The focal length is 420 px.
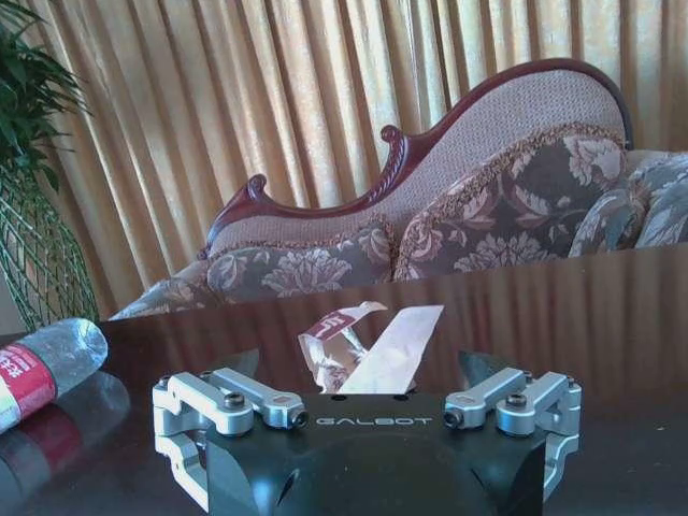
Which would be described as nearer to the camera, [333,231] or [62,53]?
[333,231]

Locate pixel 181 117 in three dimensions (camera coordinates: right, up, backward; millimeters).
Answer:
(-842, 760, -2221)

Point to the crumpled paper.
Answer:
[360,346]

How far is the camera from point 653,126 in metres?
1.914

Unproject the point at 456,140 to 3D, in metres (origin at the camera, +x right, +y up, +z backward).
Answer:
(0.421, 0.436, -1.517)

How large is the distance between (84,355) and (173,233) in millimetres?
2166

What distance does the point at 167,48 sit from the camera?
211.4cm

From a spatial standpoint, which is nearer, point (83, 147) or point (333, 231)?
point (333, 231)

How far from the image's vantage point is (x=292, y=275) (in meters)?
1.481

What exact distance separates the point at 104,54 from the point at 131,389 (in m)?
2.382

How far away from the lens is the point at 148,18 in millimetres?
2080

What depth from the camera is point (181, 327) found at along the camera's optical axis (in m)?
0.492

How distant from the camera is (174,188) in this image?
235.8cm

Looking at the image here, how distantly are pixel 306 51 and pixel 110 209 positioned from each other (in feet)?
4.741

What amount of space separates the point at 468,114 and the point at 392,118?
0.576m

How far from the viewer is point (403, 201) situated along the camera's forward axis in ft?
5.228

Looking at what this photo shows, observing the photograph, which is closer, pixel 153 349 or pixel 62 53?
pixel 153 349

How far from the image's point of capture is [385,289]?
0.467 m
